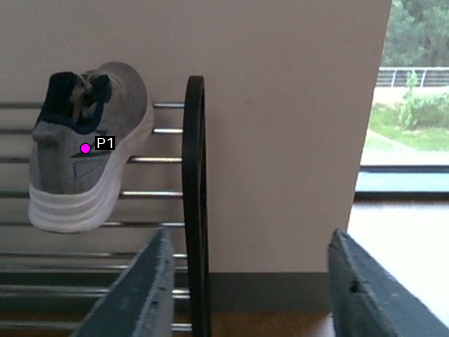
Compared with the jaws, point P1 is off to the left.
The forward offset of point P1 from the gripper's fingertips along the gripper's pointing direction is 32.1 cm.
